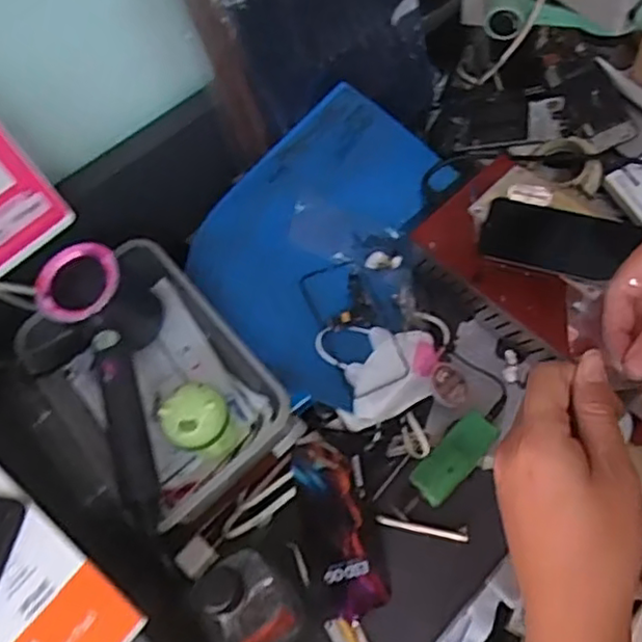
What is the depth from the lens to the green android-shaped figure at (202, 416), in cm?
58.5
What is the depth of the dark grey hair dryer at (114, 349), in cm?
59.8
